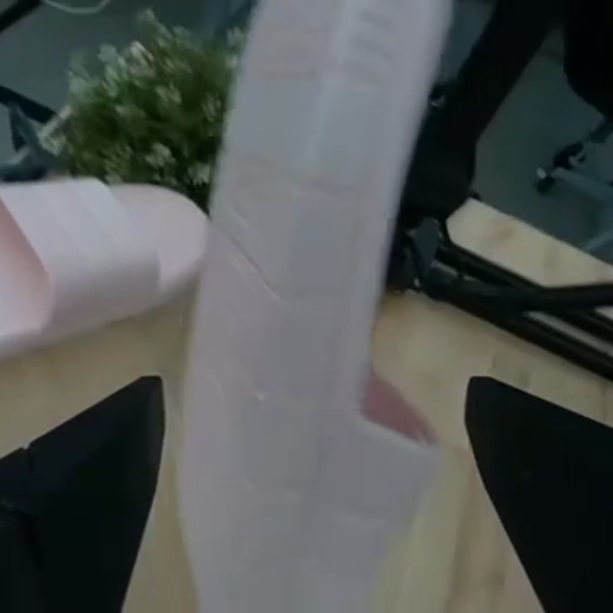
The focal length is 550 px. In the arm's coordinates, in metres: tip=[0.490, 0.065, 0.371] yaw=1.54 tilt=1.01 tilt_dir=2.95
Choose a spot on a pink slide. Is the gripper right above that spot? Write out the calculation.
Pink slide: pixel (77, 252)
Spot straight below the gripper: (186, 589)
Offset right in the picture: about -0.082 m
Offset up in the picture: about 0.163 m
Picture right, in the arm's axes = (cos(yaw), sin(yaw)) = (cos(1.54), sin(1.54)) = (0.031, 1.000)
Picture up, in the arm's axes = (-sin(yaw), cos(yaw)) = (-1.000, 0.031)
Move = offset right * picture right + offset up * picture up = -0.082 * (0.031, 1.000) + 0.163 * (-1.000, 0.031) = (-0.166, -0.077) m
Goal = tip + move = (0.490, 0.065) + (-0.166, -0.077) = (0.324, -0.012) m
Length of the move = sqrt((-0.166)^2 + (-0.077)^2) = 0.183 m
Lined up (within 0.02 m)? 0.183 >= 0.02, so no
